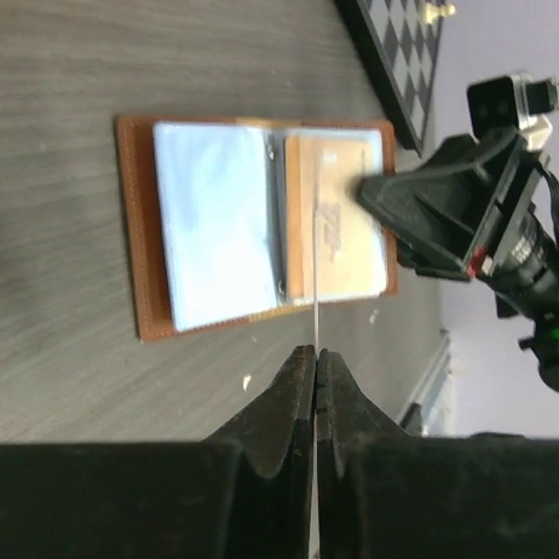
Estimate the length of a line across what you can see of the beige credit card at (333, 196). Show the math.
Physical size: about 8.7 cm
Edges: (333, 139), (333, 299)
Size in the image = 299 - 139 = 160 px
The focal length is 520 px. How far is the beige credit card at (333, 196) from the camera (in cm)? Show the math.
Depth = focal length * physical size / size in the image = 520 * 8.7 / 160 = 28.3 cm
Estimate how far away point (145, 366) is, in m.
0.253
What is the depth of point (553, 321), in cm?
39.4
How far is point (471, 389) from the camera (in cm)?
87.7
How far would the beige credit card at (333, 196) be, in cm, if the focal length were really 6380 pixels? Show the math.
Depth = focal length * physical size / size in the image = 6380 * 8.7 / 160 = 346.9 cm
